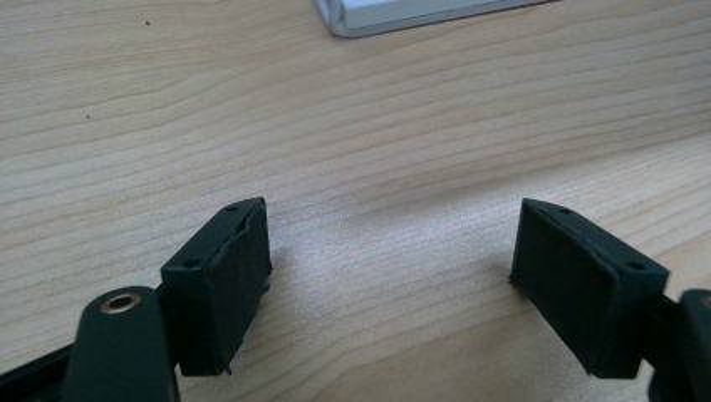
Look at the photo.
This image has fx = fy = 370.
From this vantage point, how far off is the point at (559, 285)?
Approximately 0.075 m.

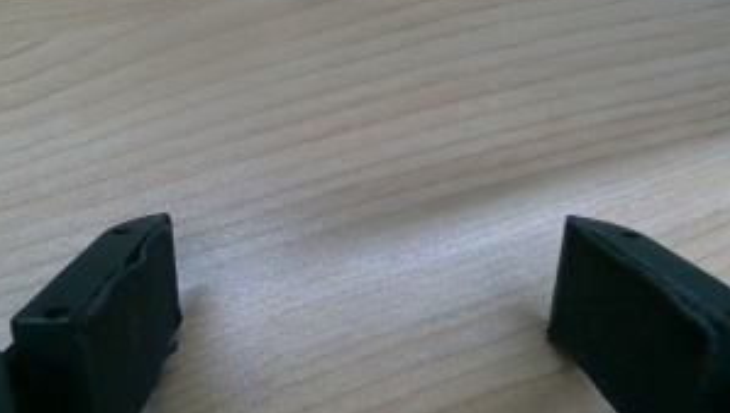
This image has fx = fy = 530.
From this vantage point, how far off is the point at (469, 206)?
Approximately 0.121 m.

